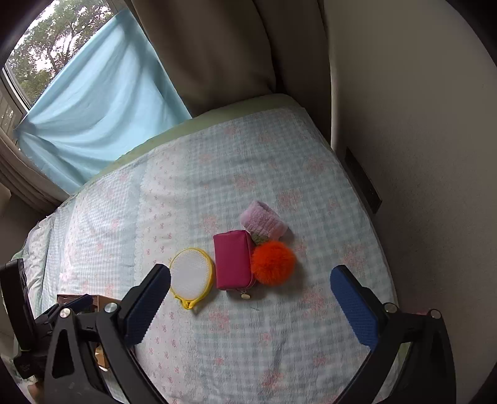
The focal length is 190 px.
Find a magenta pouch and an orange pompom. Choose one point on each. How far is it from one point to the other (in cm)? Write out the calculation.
Magenta pouch: pixel (233, 247), depth ≈ 31.5 cm
Orange pompom: pixel (273, 261), depth ≈ 27.5 cm
Offset in the image plane ≈ 6.3 cm
Depth offset = 31.5 − 27.5 = 4.0 cm
Distance = √(offset in the image plane² + depth offset²) = √(6.3² + 4.0²) = 7.5 cm
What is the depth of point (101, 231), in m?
0.514
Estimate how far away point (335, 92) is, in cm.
52.5
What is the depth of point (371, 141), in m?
0.442
